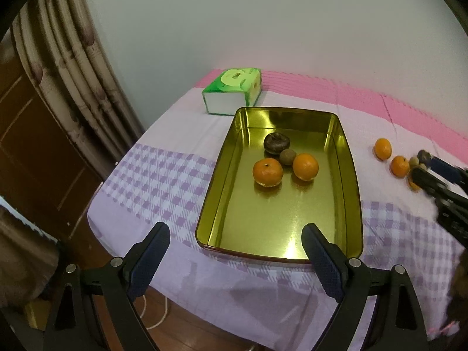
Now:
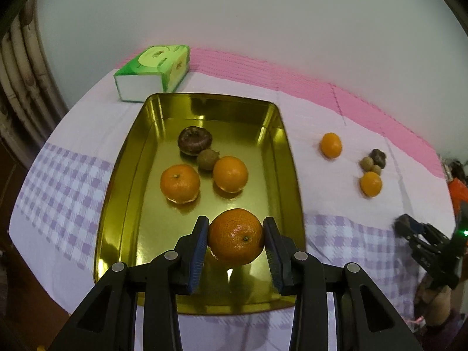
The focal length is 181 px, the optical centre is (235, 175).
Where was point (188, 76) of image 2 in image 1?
[262, 94]
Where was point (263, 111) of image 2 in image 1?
[327, 121]
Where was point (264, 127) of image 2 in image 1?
[328, 134]
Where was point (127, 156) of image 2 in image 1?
[227, 151]
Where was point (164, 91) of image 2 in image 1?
[248, 105]
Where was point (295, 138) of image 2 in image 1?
[353, 143]
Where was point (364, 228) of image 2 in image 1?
[411, 217]
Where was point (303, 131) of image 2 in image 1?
[360, 137]
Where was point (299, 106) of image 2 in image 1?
[355, 116]
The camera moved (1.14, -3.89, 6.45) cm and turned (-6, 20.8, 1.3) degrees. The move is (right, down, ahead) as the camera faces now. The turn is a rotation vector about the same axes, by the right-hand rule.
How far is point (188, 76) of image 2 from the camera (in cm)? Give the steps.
Same point in image 1: (262, 94)
Lens distortion: too large to triangulate
Estimated depth ≈ 32.0 cm
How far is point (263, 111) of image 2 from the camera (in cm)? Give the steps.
Same point in image 1: (327, 121)
Lens distortion: too large to triangulate
Estimated depth ≈ 23.9 cm
